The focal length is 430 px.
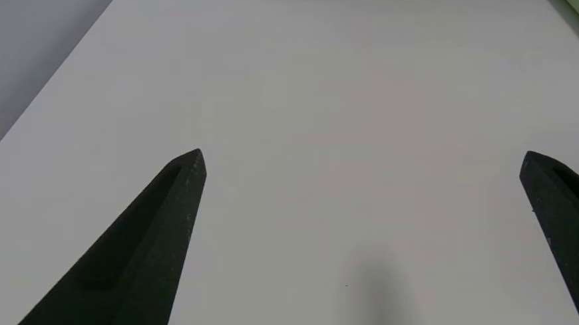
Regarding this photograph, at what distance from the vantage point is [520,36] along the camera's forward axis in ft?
1.062

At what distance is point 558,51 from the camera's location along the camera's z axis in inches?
11.92

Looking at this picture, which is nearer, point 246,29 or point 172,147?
point 172,147

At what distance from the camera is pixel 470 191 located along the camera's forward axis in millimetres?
220

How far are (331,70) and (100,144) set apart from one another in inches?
6.51

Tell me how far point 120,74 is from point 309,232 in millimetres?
221

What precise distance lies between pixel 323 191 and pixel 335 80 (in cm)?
10.6

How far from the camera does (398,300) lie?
0.182m

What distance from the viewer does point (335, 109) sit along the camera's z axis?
283 mm

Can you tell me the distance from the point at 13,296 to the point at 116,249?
16.5 centimetres

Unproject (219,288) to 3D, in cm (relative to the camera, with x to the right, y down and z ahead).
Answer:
(-3.2, 5.8, 19.9)

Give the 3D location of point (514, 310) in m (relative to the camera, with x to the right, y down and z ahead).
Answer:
(0.095, 0.063, 0.171)

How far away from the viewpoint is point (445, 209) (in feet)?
0.699

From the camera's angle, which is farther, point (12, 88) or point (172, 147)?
point (12, 88)

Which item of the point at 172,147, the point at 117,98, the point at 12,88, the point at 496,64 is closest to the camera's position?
the point at 172,147

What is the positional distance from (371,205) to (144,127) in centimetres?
16.3

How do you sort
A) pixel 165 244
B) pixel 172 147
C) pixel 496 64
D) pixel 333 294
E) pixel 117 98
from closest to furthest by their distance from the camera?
1. pixel 165 244
2. pixel 333 294
3. pixel 172 147
4. pixel 496 64
5. pixel 117 98

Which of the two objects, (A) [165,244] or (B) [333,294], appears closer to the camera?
(A) [165,244]

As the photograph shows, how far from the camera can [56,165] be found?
277 millimetres

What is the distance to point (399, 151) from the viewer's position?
248mm

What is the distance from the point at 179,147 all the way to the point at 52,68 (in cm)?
18.9

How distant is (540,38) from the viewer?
317 millimetres

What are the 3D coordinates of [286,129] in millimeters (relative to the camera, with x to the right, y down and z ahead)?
(-1, -21, 275)
